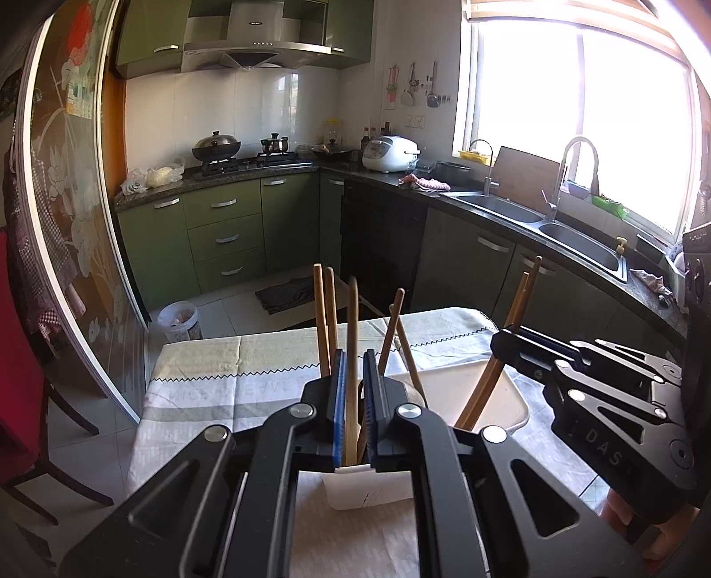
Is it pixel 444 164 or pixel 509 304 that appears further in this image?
pixel 444 164

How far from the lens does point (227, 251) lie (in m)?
1.533

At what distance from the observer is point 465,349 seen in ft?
1.371

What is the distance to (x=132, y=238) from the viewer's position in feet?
3.648

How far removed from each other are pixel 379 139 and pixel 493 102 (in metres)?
0.741

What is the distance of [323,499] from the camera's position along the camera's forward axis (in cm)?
22.0

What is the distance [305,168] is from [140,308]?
1.321 m

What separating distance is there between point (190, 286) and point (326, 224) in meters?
0.962

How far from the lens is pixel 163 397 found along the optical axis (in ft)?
0.966

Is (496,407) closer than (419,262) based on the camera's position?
Yes

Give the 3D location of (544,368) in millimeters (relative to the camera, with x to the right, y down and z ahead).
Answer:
(94, 38, 107)

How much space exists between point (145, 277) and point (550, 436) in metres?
1.812

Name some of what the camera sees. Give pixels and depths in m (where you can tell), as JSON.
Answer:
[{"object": "sink", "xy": [577, 240], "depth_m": 0.841}, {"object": "cloth-covered table", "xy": [266, 369], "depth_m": 0.365}, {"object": "white utensil holder", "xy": [368, 494], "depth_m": 0.167}, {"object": "pale chopstick", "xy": [351, 337]}, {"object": "small bin", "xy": [177, 318], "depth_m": 1.271}]

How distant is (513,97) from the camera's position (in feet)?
3.389

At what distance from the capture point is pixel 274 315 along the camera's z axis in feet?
5.230

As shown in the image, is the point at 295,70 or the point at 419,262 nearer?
the point at 419,262

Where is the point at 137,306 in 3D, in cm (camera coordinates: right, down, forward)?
(-123.5, 8.4, 121.3)

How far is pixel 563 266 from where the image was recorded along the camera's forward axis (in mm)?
634
